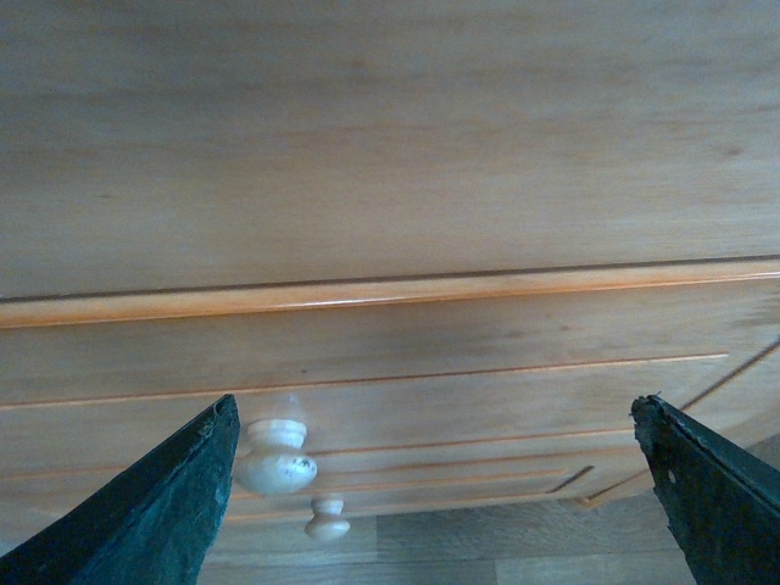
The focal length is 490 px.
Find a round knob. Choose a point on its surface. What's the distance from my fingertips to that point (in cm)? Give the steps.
Where the fingertips would meet: at (428, 407), depth ~ 10.0 cm
Round knob: at (277, 468), depth ~ 14.0 cm
Ahead = object depth - fingertip depth = 14.0 - 10.0 = 4.0 cm
Right of the fingertips ~ -4.1 cm
Down from the fingertips ~ 2.7 cm
Straight-line distance = sqrt(ahead**2 + right**2 + down**2) = sqrt(4.0**2 + (-4.1)**2 + 2.7**2) = 6.3 cm
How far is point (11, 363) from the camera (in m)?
0.104
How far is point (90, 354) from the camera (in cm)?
10.3
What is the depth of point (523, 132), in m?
0.065
